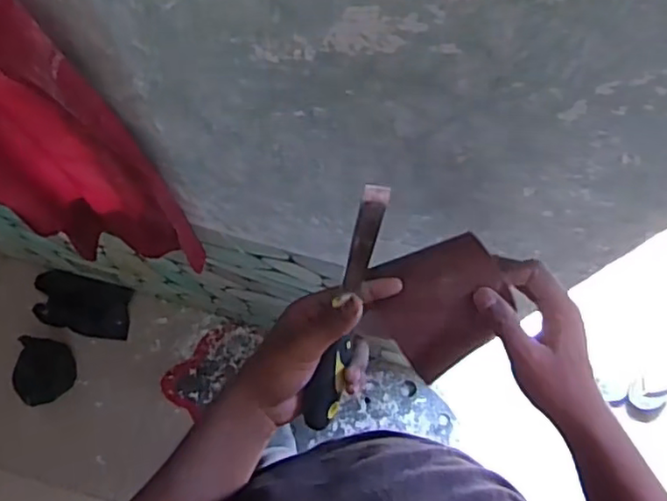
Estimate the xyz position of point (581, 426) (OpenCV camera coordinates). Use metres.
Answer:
(0.183, 0.129, 0.468)

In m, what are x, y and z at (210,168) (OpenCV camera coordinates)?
(-0.145, -0.097, 0.751)

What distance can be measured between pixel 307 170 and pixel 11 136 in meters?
0.443

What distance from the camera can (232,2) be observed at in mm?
427

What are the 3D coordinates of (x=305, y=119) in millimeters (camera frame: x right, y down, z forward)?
(-24, -116, 564)

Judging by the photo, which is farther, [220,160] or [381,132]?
[220,160]

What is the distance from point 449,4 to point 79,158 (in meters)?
0.660

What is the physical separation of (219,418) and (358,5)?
30.7cm

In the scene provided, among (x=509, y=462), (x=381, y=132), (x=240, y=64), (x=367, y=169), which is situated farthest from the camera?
(x=509, y=462)

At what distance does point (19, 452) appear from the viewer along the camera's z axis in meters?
1.820

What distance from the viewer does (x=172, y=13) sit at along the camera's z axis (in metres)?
0.457

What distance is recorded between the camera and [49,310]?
1.893 m

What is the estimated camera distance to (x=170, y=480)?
0.470 metres

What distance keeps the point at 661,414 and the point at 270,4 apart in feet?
6.275

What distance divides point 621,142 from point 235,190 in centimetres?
48.6

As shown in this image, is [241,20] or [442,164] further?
[442,164]

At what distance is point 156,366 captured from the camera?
1923 mm

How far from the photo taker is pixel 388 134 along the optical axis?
1.811ft

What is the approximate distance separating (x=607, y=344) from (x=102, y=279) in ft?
5.405

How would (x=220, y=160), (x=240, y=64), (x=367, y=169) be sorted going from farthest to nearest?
(x=220, y=160) > (x=367, y=169) > (x=240, y=64)

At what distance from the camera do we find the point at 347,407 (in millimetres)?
1553

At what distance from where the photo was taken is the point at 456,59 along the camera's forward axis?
1.384 feet

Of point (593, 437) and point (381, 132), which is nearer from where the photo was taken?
point (593, 437)
